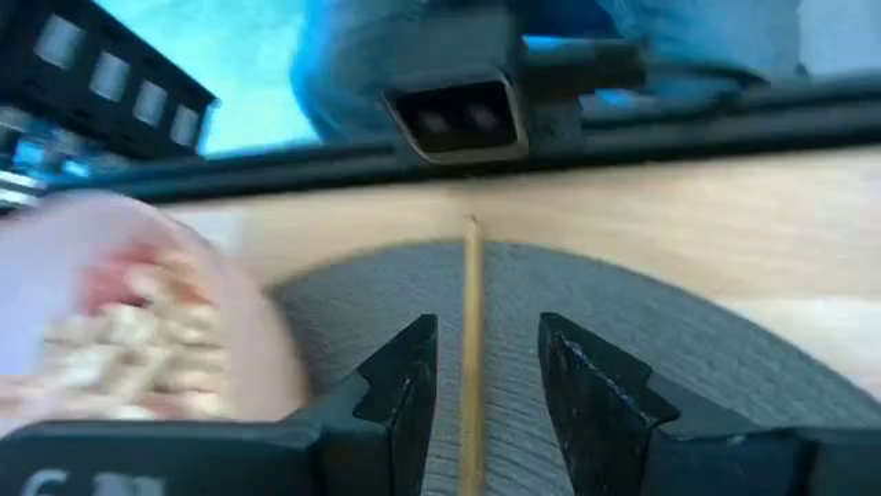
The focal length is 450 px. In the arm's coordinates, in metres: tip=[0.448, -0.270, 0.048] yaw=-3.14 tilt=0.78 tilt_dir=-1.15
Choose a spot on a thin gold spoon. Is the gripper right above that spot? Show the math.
Thin gold spoon: pixel (472, 331)
Going straight down, the gripper lands at: (532, 356)
Offset right in the picture ≈ -0.022 m
Offset up in the picture ≈ 0.010 m
Picture right, in the arm's axes = (cos(yaw), sin(yaw)) = (cos(-3.14), sin(-3.14)) = (-1.000, -0.002)
Picture up, in the arm's axes = (-sin(yaw), cos(yaw)) = (0.002, -1.000)
Move = offset right × picture right + offset up × picture up = -0.022 × (-1.000, -0.002) + 0.010 × (0.002, -1.000) = (0.022, -0.010) m
New position = tip + move = (0.448, -0.270) + (0.022, -0.010) = (0.470, -0.280) m
Distance to move = √(0.022² + (-0.010)²) = 0.024 m
Lined up (within 0.02 m)? 0.024 ≥ 0.02, so no
